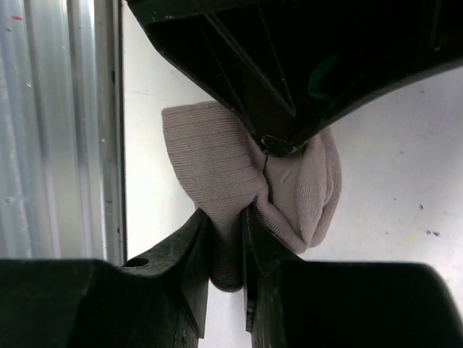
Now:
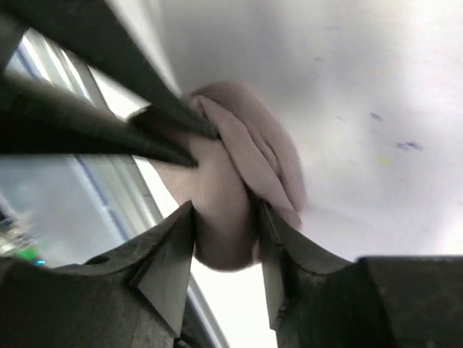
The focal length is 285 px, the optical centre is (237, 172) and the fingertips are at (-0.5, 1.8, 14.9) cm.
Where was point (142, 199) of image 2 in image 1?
[103, 201]
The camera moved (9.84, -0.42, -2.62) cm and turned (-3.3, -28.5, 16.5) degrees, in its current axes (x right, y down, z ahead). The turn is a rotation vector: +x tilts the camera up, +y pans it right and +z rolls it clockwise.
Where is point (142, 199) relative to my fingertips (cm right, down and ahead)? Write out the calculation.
Same point in image 1: (103, 201)
Lens distortion: small
Without the rotation = (103, 201) rotated by (3.3, 28.5, -16.5) degrees = (262, 197)
Disparity in x = 262 - 142 = 120 px
Pixels from centre = 262 - 237 = 25 px
Depth = (focal length * move right - pixels from centre * move ahead) / disparity = (285 * 9.84 - 25 * (-2.62)) / 120 = (2804.4 - (-65.5)) / 120 = 2869.9 / 120 = 23.9 cm
Right of the camera = (x - centre x) * depth / focal length = (142 - 237) * 23.9 / 285 = -8.0 cm
Down from the camera = (y - centre y) * depth / focal length = (199 - 172) * 23.9 / 285 = 2.3 cm
From the fingertips = (right, down, depth) - fingertips = (-8.0, 2.3, 23.9) - (-0.5, 1.8, 14.9) = (-7.5, 0.5, 9.0) cm
Is that point where the fingertips would close? no
